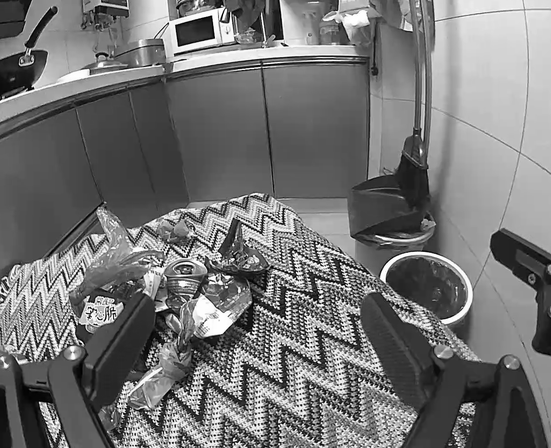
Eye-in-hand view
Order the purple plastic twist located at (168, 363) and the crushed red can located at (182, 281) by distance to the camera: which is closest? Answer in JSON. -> {"value": "purple plastic twist"}
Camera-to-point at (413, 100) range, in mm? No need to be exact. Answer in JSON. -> {"value_mm": 890}
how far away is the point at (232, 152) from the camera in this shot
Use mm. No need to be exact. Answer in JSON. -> {"value_mm": 1256}
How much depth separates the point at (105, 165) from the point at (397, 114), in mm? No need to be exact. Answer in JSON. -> {"value_mm": 192}
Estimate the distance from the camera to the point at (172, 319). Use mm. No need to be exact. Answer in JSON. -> {"value_mm": 283}
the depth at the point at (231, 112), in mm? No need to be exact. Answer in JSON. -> {"value_mm": 1153}
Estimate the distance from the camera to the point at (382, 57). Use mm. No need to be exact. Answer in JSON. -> {"value_mm": 817}
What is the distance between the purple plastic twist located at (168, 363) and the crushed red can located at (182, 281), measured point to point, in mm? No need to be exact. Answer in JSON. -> {"value_mm": 109}
